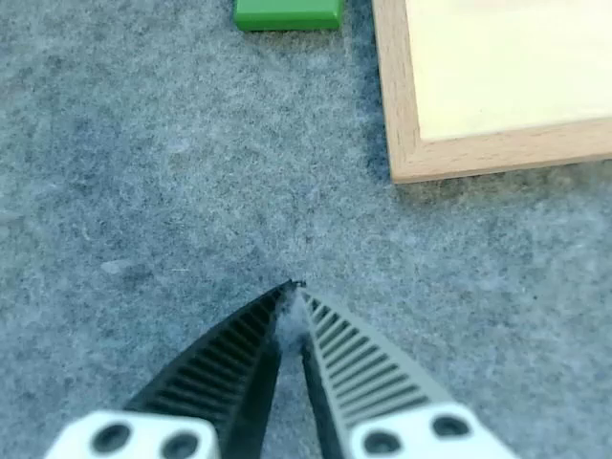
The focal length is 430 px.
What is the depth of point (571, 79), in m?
0.123
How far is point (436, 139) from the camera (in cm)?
12.6
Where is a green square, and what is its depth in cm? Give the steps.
Pixel: (286, 14)
Opposite edges: (233, 15), (341, 15)
Span in pixels = 341 - 233 = 108 px
Actual span ≈ 3.6 cm
Depth = focal length * actual span / span in pixels = 430 * 3.6 / 108 = 14.3 cm
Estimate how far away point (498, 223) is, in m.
0.128
